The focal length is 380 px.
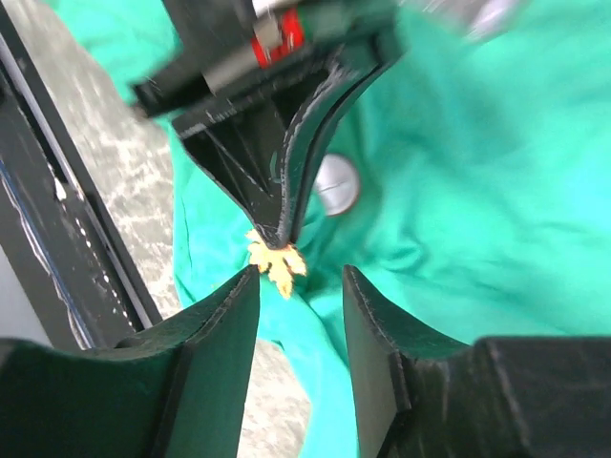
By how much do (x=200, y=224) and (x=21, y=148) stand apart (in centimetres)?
23.1

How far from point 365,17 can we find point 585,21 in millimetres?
152

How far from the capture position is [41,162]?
0.37 metres

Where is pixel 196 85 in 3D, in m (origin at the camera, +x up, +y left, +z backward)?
(0.057, 0.047, -0.151)

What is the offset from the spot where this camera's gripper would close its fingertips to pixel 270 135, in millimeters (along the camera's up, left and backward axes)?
(59, 13, -16)

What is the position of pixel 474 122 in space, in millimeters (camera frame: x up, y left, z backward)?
(62, -96, -223)

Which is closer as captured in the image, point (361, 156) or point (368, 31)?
point (368, 31)

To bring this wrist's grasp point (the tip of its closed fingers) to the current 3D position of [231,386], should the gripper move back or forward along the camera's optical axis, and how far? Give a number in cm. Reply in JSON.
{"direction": "back", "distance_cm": 4.9}

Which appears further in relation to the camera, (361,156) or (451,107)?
(361,156)

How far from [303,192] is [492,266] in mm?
131

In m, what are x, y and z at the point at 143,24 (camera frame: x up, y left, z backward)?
(0.159, 0.133, -0.291)

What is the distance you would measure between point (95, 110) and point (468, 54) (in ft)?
1.02

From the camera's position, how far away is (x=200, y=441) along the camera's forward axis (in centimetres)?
7.6

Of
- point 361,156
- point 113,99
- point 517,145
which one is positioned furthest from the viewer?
point 113,99

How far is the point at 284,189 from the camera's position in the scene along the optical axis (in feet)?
0.56

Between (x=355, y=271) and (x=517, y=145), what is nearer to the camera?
(x=355, y=271)

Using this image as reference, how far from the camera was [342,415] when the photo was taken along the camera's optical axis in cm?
26.9

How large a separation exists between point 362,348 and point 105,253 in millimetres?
343

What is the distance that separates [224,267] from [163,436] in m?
0.24

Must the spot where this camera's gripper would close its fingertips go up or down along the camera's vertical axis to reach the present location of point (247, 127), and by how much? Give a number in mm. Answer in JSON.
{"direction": "up", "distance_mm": 64}

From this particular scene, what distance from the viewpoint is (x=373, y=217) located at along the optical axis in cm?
24.9

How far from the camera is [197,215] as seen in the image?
0.30 metres

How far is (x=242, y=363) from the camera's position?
0.12 meters

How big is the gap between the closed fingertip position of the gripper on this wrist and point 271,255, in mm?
71

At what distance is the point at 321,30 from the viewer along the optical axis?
0.11 metres

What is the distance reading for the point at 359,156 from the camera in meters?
0.25

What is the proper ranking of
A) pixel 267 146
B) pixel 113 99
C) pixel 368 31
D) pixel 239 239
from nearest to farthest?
1. pixel 368 31
2. pixel 267 146
3. pixel 239 239
4. pixel 113 99
